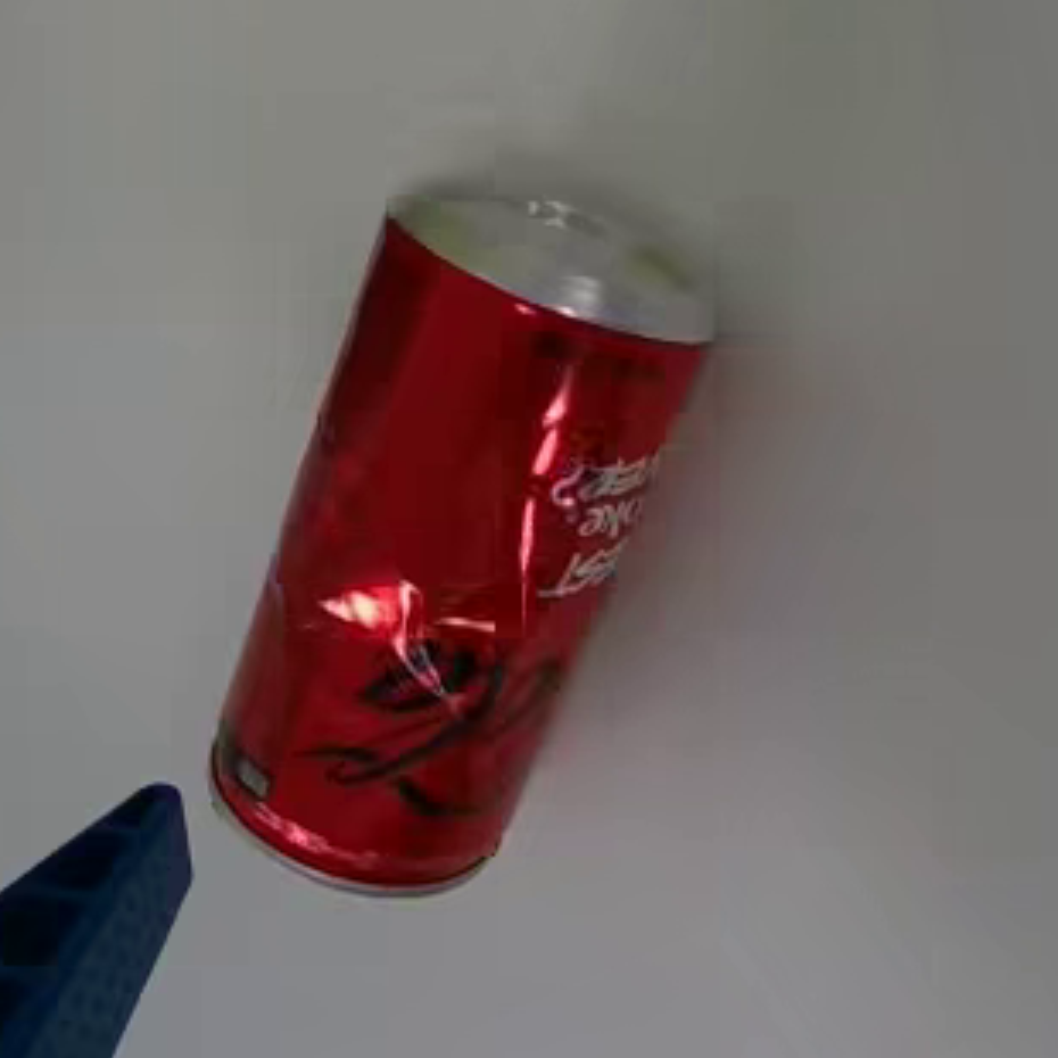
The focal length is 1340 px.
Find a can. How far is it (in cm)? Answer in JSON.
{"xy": [472, 551], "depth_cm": 19.0}
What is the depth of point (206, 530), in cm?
27.5
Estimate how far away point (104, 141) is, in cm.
27.4
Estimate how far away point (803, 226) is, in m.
0.212
